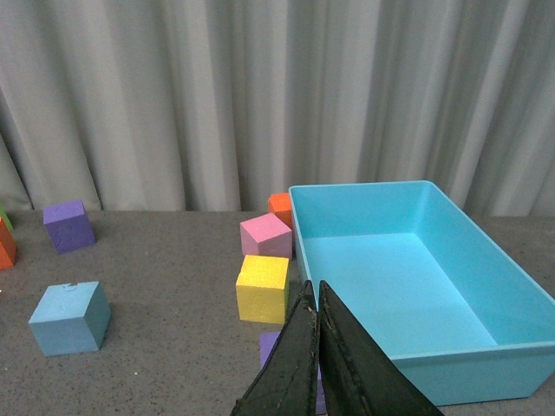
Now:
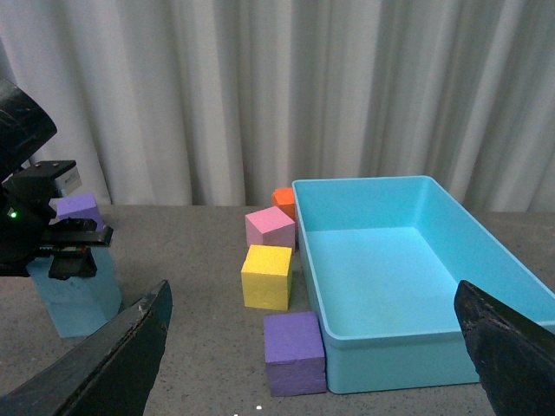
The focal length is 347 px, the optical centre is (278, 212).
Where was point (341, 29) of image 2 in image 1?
[338, 28]
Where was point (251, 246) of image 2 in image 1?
[247, 256]
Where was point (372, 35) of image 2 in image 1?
[371, 35]
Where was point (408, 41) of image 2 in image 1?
[408, 41]
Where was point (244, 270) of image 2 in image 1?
[239, 283]
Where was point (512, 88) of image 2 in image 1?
[514, 90]
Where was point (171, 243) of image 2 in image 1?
[163, 252]
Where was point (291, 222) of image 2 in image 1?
[288, 230]
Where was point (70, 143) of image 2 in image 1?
[58, 148]
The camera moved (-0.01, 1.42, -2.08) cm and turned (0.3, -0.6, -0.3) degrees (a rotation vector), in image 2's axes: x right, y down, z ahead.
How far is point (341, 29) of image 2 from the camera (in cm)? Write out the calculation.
Same point in image 1: (338, 28)
Lens distortion: small
Corrected for the turn = (338, 28) rotated by (-0.3, 0.6, 0.3) degrees = (343, 30)
Disparity in x = 343 - 341 = 2 px, too small to triangulate
Depth by eye: about 58.9 cm
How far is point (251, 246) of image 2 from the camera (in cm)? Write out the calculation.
Same point in image 1: (247, 256)
Lens distortion: small
Corrected for the turn = (247, 256) rotated by (-0.3, 0.6, 0.3) degrees = (250, 258)
Disparity in y = 258 - 246 = 12 px
Pixels from centre = 258 - 212 = 46 px
Depth = (focal length * move down - pixels from centre * move ahead) / disparity = (347 * 1.42 - 46 * (-2.08)) / 12 = (492.74 - (-95.68)) / 12 = 588.42 / 12 = 49.0 cm
